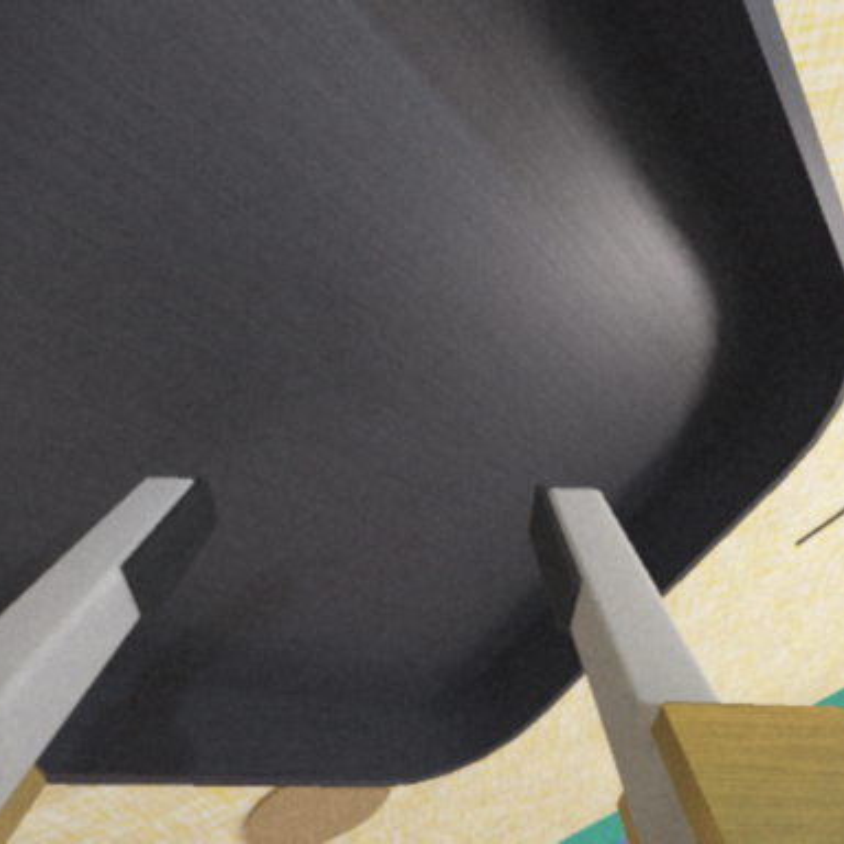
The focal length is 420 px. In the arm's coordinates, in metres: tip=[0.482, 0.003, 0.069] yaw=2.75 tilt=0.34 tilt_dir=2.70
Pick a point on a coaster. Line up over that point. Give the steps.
Coaster: pixel (311, 814)
Where the gripper would land: (344, 422)
Gap right in the image ~ -0.039 m
Gap up in the image ~ -0.267 m
Image right, in the arm's axes = (cos(yaw), sin(yaw)) = (cos(2.75), sin(2.75)) = (-0.924, 0.382)
Image up, in the arm's axes = (-sin(yaw), cos(yaw)) = (-0.382, -0.924)
Move = gap right * image right + gap up * image up = -0.039 * (-0.924, 0.382) + (-0.267) * (-0.382, -0.924) = (0.138, 0.232) m
New position = tip + move = (0.482, 0.003) + (0.138, 0.232) = (0.620, 0.235) m
Distance to move = sqrt(0.138**2 + 0.232**2) = 0.270 m
Lined up to begin with (within 0.02 m)? 0.270 >= 0.02, so no
